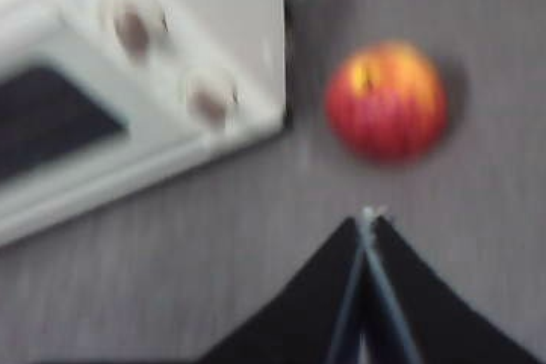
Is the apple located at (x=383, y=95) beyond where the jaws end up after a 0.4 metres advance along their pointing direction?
No
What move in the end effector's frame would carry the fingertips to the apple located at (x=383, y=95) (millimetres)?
Right: 10 millimetres, down: 71 millimetres, forward: 265 millimetres
